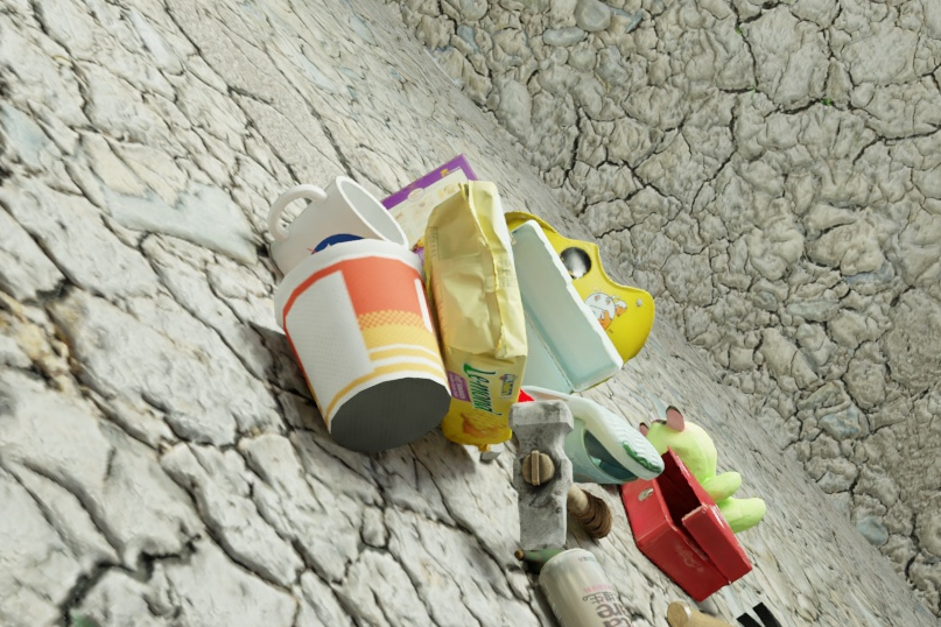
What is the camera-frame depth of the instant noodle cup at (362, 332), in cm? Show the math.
Opposite edges: (336, 243), (386, 450)
Actual span parallel to the image plane ≈ 16.4 cm
Span in pixels = sqrt((386 - 336)^2 + (450 - 243)^2) = 213 px
Focal length ≈ 1070 px
Depth = focal length * actual span / span in pixels = 1070 * 16.4 / 213 = 82.4 cm
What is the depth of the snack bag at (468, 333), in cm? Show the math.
Opposite edges: (462, 186), (493, 451)
Actual span parallel to the image plane ≈ 23.2 cm
Span in pixels = sqrt((493 - 462)^2 + (451 - 186)^2) = 267 px
Depth = focal length * actual span / span in pixels = 1070 * 23.2 / 267 = 93.0 cm
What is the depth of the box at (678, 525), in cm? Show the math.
Opposite edges: (635, 481), (718, 591)
Actual span parallel to the image plane ≈ 16.7 cm
Span in pixels = sqrt((718 - 635)^2 + (591 - 481)^2) = 138 px
Depth = focal length * actual span / span in pixels = 1070 * 16.7 / 138 = 129.5 cm
